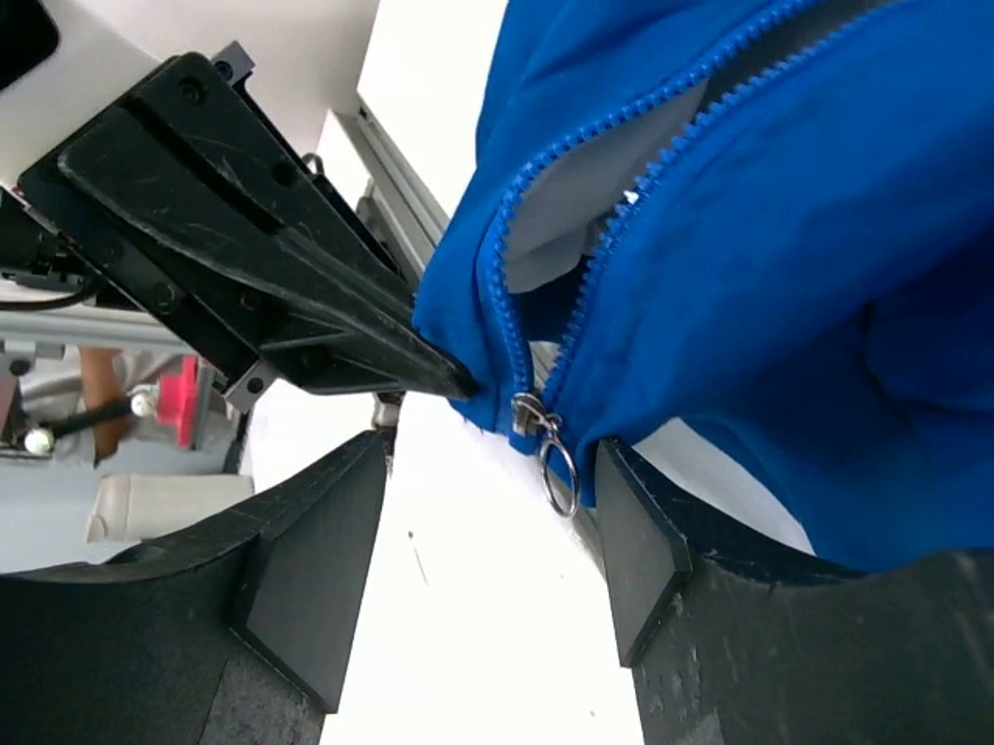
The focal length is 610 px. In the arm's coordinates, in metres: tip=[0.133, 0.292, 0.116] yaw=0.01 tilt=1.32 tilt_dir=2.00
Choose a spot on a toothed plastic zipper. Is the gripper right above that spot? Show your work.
Toothed plastic zipper: at (622, 233)
Going straight down, the gripper lands at: (561, 450)
Gap right in the image: about 0.042 m
Gap up in the image: about 0.042 m
Image right, in the arm's axes = (cos(yaw), sin(yaw)) = (cos(0.01), sin(0.01)) = (1.000, 0.010)
Image up, in the arm's axes = (-sin(yaw), cos(yaw)) = (-0.010, 1.000)
Move = gap right * image right + gap up * image up = 0.042 * (1.000, 0.010) + 0.042 * (-0.010, 1.000) = (0.042, 0.042) m
New position = tip + move = (0.133, 0.292) + (0.042, 0.042) = (0.175, 0.334) m
Distance to move = sqrt(0.042^2 + 0.042^2) = 0.059 m
Lined up (within 0.02 m)? 0.059 >= 0.02, so no
